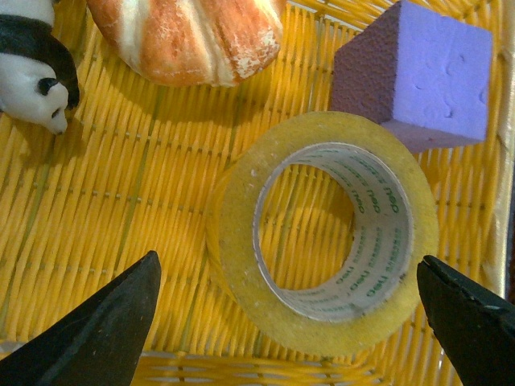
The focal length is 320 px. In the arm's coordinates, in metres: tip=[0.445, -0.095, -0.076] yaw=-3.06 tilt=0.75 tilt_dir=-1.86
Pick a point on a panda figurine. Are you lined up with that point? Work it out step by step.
Panda figurine: pixel (36, 76)
Going straight down, the gripper lands at: (250, 261)
Gap right in the image ≈ -0.089 m
Gap up in the image ≈ 0.070 m
Image right, in the arm's axes = (cos(yaw), sin(yaw)) = (cos(-3.06), sin(-3.06)) = (-0.997, -0.082)
Image up, in the arm's axes = (-sin(yaw), cos(yaw)) = (0.082, -0.997)
Move = gap right × image right + gap up × image up = -0.089 × (-0.997, -0.082) + 0.070 × (0.082, -0.997) = (0.094, -0.062) m
Target = tip + move = (0.445, -0.095) + (0.094, -0.062) = (0.539, -0.157) m
Distance to move = √(0.094² + (-0.062)²) = 0.113 m
Lined up (within 0.02 m)? 0.113 ≥ 0.02, so no
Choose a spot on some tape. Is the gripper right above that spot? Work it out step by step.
Tape: pixel (233, 241)
Going straight down, the gripper lands at: (250, 261)
Gap right in the image ≈ -0.007 m
Gap up in the image ≈ 0.008 m
Image right, in the arm's axes = (cos(yaw), sin(yaw)) = (cos(-3.06), sin(-3.06)) = (-0.997, -0.082)
Image up, in the arm's axes = (-sin(yaw), cos(yaw)) = (0.082, -0.997)
Move = gap right × image right + gap up × image up = -0.007 × (-0.997, -0.082) + 0.008 × (0.082, -0.997) = (0.008, -0.007) m
Target = tip + move = (0.445, -0.095) + (0.008, -0.007) = (0.453, -0.102) m
Distance to move = √(0.008² + (-0.007)²) = 0.011 m
Lined up (within 0.02 m)? 0.011 < 0.02, so yes
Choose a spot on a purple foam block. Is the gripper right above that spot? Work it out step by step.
Purple foam block: pixel (426, 76)
Going straight down, the gripper lands at: (250, 261)
Gap right in the image ≈ 0.078 m
Gap up in the image ≈ 0.088 m
Image right, in the arm's axes = (cos(yaw), sin(yaw)) = (cos(-3.06), sin(-3.06)) = (-0.997, -0.082)
Image up, in the arm's axes = (-sin(yaw), cos(yaw)) = (0.082, -0.997)
Move = gap right × image right + gap up × image up = 0.078 × (-0.997, -0.082) + 0.088 × (0.082, -0.997) = (-0.071, -0.094) m
Target = tip + move = (0.445, -0.095) + (-0.071, -0.094) = (0.374, -0.189) m
Distance to move = √((-0.071)² + (-0.094)²) = 0.118 m
Lined up (within 0.02 m)? 0.118 ≥ 0.02, so no
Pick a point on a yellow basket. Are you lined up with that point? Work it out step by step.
Yellow basket: pixel (96, 209)
Going straight down, the gripper lands at: (250, 261)
Gap right in the image ≈ -0.066 m
Gap up in the image ≈ 0.023 m
Image right, in the arm's axes = (cos(yaw), sin(yaw)) = (cos(-3.06), sin(-3.06)) = (-0.997, -0.082)
Image up, in the arm's axes = (-sin(yaw), cos(yaw)) = (0.082, -0.997)
Move = gap right × image right + gap up × image up = -0.066 × (-0.997, -0.082) + 0.023 × (0.082, -0.997) = (0.068, -0.018) m
Target = tip + move = (0.445, -0.095) + (0.068, -0.018) = (0.513, -0.113) m
Distance to move = √(0.068² + (-0.018)²) = 0.070 m
Lined up (within 0.02 m)? 0.070 ≥ 0.02, so no
